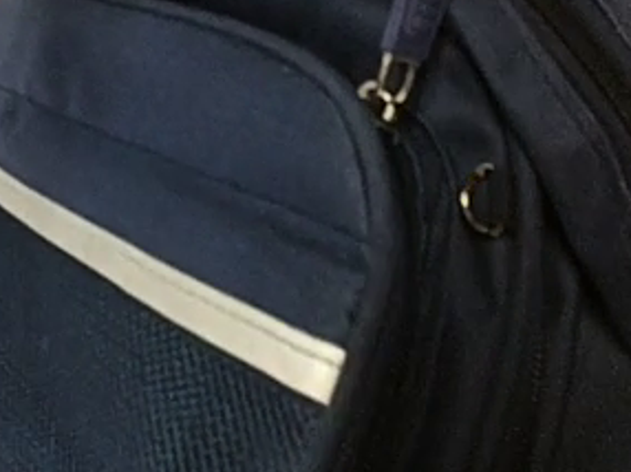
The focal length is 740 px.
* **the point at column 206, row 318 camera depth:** 131 mm.
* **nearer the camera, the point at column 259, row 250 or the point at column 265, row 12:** The point at column 259, row 250.
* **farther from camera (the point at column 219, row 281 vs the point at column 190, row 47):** The point at column 190, row 47.
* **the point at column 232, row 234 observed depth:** 134 mm.
